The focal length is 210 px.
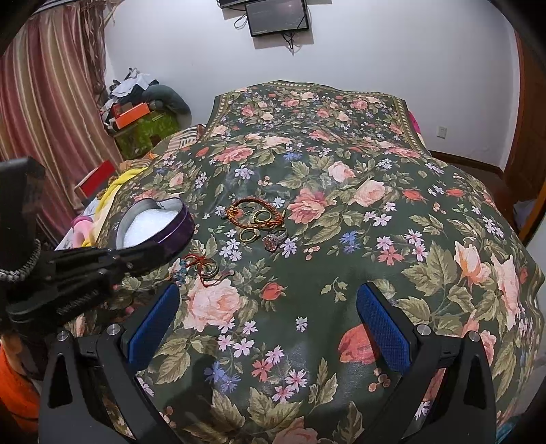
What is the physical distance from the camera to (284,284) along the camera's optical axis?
16.2 cm

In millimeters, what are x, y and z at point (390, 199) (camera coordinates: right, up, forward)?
(110, 23, 161)

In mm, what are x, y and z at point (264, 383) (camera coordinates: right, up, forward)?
(-1, -97, 103)

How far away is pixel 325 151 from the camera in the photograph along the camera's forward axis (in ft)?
0.892

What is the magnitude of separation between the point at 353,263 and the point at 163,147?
4.145 ft

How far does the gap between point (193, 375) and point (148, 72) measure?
215.9 centimetres

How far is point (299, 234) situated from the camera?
20.7cm

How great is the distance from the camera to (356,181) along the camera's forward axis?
0.234 metres

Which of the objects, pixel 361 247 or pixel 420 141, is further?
pixel 420 141

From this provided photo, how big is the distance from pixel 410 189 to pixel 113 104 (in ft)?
6.638

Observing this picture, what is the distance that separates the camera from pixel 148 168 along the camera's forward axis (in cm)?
40.9

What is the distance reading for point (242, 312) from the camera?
0.162 meters

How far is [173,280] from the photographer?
0.196m

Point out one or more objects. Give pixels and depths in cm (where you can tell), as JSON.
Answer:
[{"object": "dark green rose-patterned bedspread", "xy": [341, 212], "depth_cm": 19.0}, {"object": "red cord bracelet", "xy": [204, 269]}]

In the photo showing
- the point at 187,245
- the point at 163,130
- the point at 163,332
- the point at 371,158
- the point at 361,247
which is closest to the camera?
the point at 163,332

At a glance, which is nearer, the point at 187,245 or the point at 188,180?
the point at 187,245

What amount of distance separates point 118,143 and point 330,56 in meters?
1.823

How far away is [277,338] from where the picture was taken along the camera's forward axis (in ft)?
0.428
